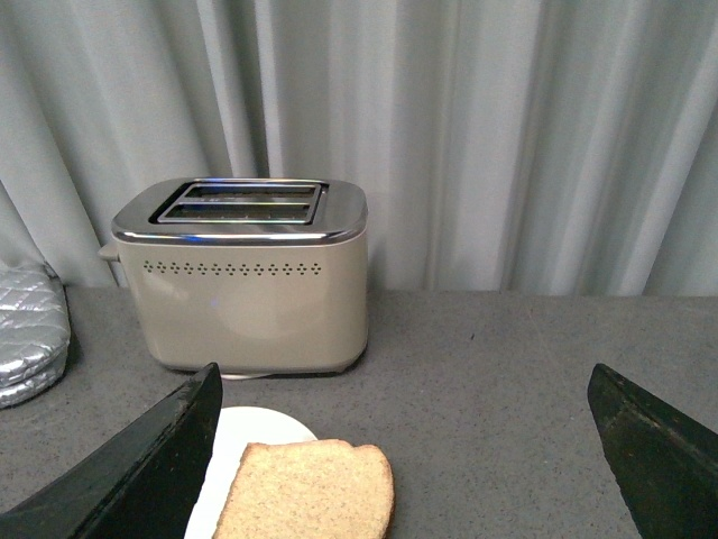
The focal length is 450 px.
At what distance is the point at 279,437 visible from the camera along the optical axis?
422 millimetres

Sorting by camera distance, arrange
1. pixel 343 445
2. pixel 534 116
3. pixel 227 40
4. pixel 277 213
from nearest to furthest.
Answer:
pixel 343 445 → pixel 277 213 → pixel 227 40 → pixel 534 116

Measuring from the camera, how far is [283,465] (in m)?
0.378

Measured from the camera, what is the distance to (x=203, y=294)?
43.6 cm

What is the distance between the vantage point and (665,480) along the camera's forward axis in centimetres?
7.7

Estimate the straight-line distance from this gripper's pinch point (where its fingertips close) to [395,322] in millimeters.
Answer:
494

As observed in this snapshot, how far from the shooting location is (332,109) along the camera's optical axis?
588mm

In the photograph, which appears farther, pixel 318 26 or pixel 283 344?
pixel 318 26

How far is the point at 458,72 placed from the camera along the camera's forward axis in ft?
1.790

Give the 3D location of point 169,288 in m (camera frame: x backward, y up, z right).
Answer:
(-0.433, -0.013, -0.185)

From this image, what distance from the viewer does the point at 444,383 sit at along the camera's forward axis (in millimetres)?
494

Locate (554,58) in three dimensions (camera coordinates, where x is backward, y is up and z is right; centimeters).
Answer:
(-52.9, 25.8, 23.3)

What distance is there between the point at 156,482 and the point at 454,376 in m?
0.459

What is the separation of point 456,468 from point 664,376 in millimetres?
283

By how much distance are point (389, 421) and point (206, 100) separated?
0.445 m

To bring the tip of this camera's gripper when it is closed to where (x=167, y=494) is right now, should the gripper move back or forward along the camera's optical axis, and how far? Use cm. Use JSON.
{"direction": "back", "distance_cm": 2.4}

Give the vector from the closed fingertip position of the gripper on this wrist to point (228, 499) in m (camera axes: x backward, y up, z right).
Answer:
(-0.260, -0.159, -0.115)

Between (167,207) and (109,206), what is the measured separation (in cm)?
24.1

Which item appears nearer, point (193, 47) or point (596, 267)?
point (193, 47)

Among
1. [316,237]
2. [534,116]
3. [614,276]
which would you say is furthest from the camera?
[614,276]

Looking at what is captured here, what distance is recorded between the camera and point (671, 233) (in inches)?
24.44

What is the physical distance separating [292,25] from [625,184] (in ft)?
1.569

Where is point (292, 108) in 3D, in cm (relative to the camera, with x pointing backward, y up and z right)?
(-56.4, 21.1, -8.5)

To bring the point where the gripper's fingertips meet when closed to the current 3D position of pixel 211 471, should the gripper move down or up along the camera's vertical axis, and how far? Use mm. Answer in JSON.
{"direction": "down", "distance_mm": 153}

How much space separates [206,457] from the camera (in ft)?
0.300

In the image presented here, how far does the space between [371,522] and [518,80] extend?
474 millimetres

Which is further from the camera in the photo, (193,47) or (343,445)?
(193,47)
